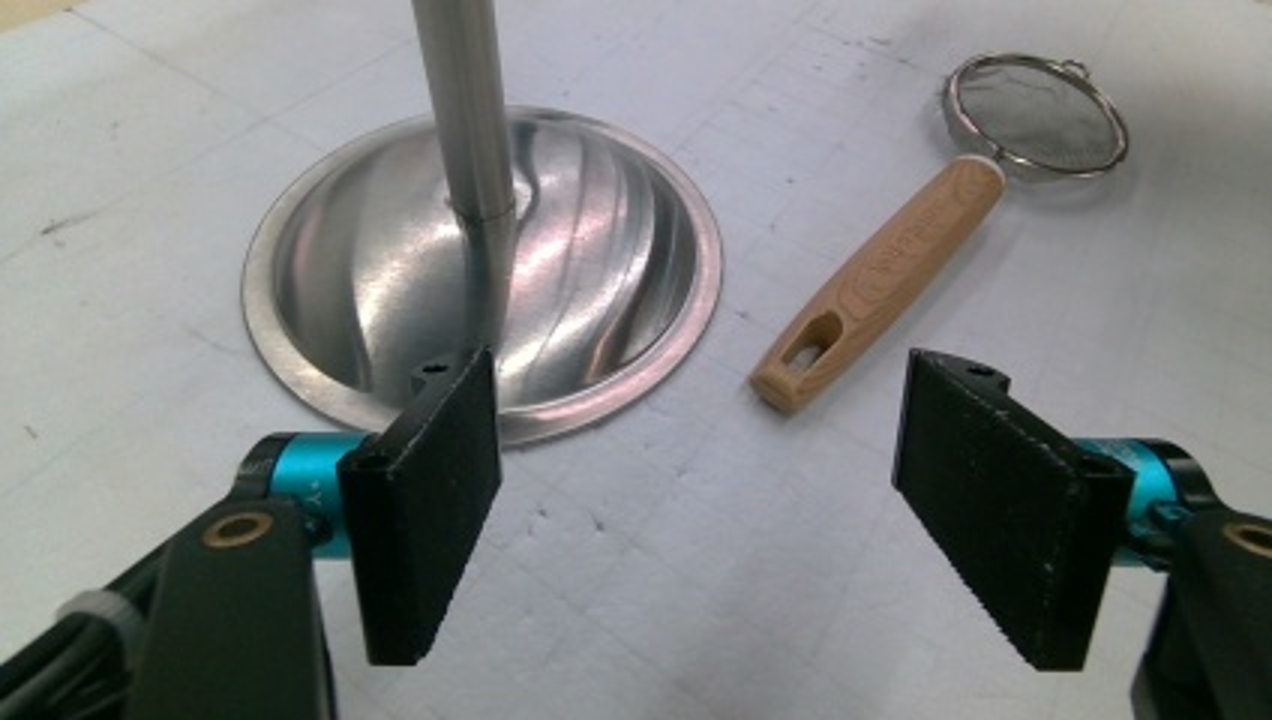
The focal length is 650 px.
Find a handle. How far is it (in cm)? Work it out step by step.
Pixel: (868, 292)
Opposite edges: (853, 256), (904, 307)
Size in the image = √((904 - 853)² + (307 - 256)²) = 72 px
Real size ≈ 2.1 cm
Depth = focal length · real size / size in the image = 650 · 2.1 / 72 = 19.0 cm
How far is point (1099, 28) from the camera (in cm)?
33.3
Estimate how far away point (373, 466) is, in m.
0.071
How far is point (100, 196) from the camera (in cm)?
21.8
